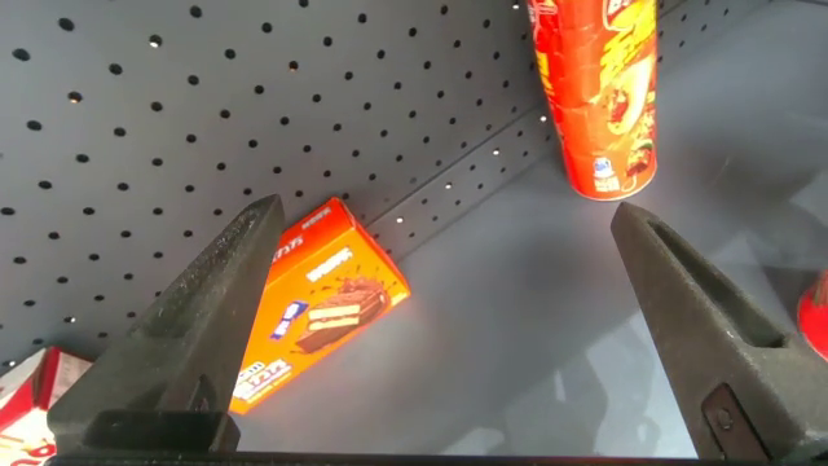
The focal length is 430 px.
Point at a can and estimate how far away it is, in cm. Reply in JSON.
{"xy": [593, 34], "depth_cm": 23.0}
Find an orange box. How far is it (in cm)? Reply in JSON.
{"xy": [338, 284], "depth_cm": 30.6}
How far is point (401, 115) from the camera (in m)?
0.299
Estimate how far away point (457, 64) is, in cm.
29.4
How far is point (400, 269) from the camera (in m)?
0.375
